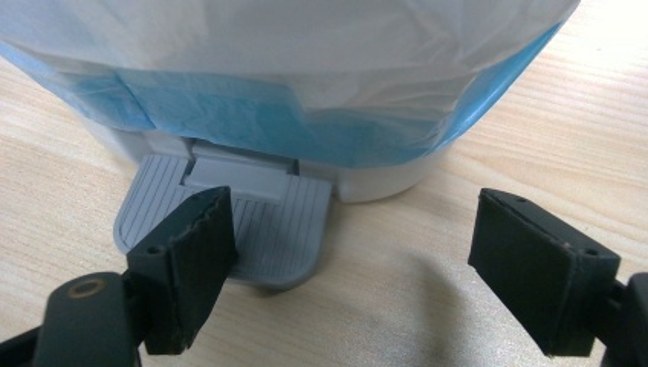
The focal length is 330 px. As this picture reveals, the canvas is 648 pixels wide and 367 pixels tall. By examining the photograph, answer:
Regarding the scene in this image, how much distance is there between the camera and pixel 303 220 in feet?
0.336

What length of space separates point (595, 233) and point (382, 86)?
123 mm

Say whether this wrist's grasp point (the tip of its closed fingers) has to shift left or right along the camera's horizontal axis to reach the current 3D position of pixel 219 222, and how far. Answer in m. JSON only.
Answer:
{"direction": "left", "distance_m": 0.034}

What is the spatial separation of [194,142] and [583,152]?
0.168m

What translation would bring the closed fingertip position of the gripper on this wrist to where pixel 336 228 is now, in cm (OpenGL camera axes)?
(-0.4, -1.1, -1.3)

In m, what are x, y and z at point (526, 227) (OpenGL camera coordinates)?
(0.044, -0.010, -0.072)

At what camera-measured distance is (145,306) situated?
0.062 m

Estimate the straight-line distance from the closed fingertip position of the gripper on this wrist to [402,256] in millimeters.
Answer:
29

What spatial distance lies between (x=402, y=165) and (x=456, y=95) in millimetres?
48

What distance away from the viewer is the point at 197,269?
70 millimetres

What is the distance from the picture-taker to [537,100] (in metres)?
0.172

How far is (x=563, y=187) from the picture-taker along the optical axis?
14.1 cm

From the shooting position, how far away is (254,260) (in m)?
0.093

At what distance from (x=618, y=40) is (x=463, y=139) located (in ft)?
0.496

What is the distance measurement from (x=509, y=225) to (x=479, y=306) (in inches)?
1.86

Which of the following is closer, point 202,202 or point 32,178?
point 202,202

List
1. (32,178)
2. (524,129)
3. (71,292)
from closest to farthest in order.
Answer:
(71,292), (32,178), (524,129)

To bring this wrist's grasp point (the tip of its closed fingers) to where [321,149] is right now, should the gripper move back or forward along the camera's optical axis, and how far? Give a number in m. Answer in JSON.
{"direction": "back", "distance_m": 0.021}

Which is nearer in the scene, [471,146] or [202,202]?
[202,202]

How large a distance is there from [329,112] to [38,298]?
111 millimetres

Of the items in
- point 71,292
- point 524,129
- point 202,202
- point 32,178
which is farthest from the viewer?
point 524,129

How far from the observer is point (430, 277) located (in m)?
0.116

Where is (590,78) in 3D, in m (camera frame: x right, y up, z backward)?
(0.150, 0.059, -0.185)

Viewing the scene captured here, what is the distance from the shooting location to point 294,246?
3.93 inches

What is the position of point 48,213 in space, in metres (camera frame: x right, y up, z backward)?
(-0.103, -0.011, -0.123)

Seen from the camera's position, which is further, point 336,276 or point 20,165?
point 20,165

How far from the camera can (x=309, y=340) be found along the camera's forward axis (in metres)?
0.103
